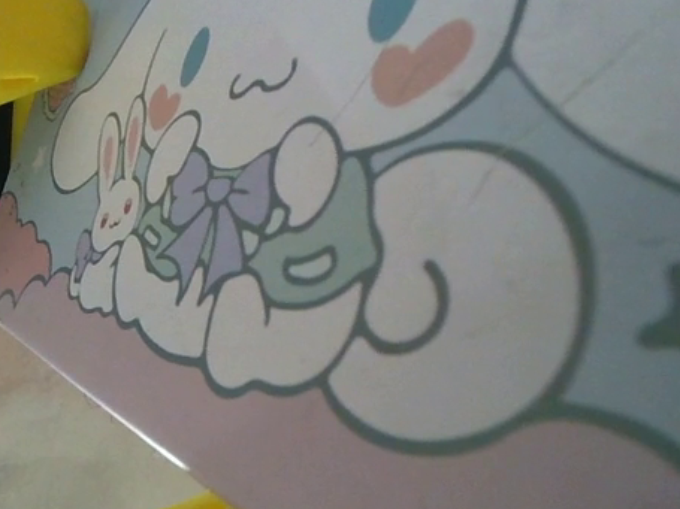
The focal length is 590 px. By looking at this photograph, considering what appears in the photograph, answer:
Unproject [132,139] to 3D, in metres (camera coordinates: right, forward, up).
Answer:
(-0.029, 0.082, 0.016)

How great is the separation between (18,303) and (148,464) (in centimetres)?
10.9

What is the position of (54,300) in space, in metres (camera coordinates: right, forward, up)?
(-0.043, 0.085, -0.007)

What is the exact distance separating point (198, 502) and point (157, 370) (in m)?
0.030

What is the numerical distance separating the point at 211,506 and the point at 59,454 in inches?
7.49

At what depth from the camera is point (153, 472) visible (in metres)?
0.183

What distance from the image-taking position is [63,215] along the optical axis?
9.3 centimetres

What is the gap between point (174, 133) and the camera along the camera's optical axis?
0.237 feet

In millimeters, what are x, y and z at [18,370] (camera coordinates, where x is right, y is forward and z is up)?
(-167, 289, -60)

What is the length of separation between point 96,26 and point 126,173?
0.046 metres

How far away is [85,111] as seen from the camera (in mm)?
100

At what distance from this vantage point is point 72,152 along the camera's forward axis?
0.099m

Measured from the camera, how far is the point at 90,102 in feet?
0.326

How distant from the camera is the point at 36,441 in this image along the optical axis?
251 mm

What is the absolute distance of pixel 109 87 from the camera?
94 mm

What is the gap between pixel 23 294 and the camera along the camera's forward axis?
9.6cm
